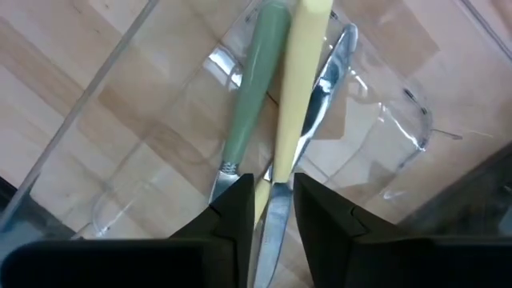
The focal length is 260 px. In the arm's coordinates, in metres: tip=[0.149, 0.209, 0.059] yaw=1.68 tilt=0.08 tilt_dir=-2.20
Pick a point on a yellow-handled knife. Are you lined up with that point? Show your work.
Yellow-handled knife: pixel (302, 80)
Going straight down, the gripper lands at: (277, 154)
Offset right in the image ≈ 0.011 m
Offset up in the image ≈ 0.041 m
Image right, in the arm's axes = (cos(yaw), sin(yaw)) = (cos(1.68), sin(1.68)) = (-0.109, 0.994)
Image up, in the arm's axes = (-sin(yaw), cos(yaw)) = (-0.994, -0.109)
Move = offset right · image right + offset up · image up = 0.011 · (-0.109, 0.994) + 0.041 · (-0.994, -0.109) = (-0.042, 0.006) m
New position = tip + move = (0.149, 0.209) + (-0.042, 0.006) = (0.107, 0.215) m
Distance to move = √((-0.042)² + 0.006²) = 0.042 m
Lined up (within 0.02 m)? 0.042 ≥ 0.02, so no
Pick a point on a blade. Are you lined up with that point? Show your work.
Blade: pixel (272, 186)
Going straight down, the gripper lands at: (277, 154)
Offset right in the image ≈ -0.002 m
Offset up in the image ≈ -0.022 m
Image right, in the arm's axes = (cos(yaw), sin(yaw)) = (cos(1.68), sin(1.68)) = (-0.109, 0.994)
Image up, in the arm's axes = (-sin(yaw), cos(yaw)) = (-0.994, -0.109)
Move = offset right · image right + offset up · image up = -0.002 · (-0.109, 0.994) + (-0.022) · (-0.994, -0.109) = (0.022, 0.000) m
New position = tip + move = (0.149, 0.209) + (0.022, 0.000) = (0.171, 0.209) m
Distance to move = √(0.022² + 0.000²) = 0.022 m
Lined up (within 0.02 m)? 0.022 ≥ 0.02, so no
